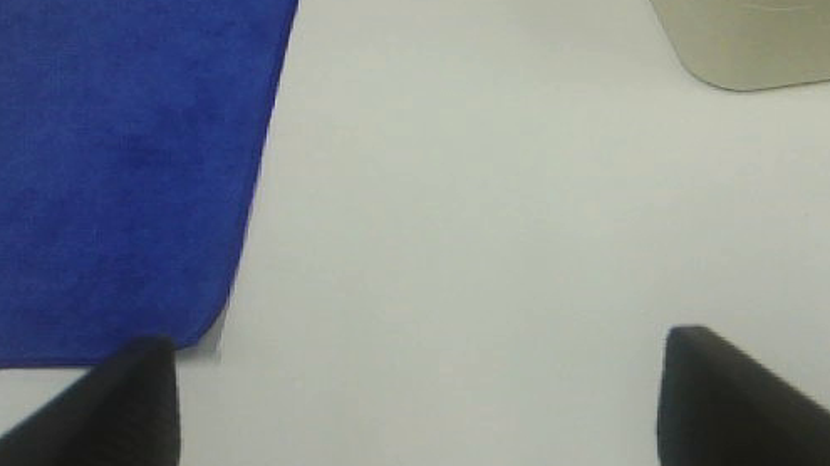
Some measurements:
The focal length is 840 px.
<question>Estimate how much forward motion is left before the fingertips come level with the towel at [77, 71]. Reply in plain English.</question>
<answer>24.5 centimetres forward.</answer>
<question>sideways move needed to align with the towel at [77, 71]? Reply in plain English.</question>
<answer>13.4 centimetres left or so.</answer>
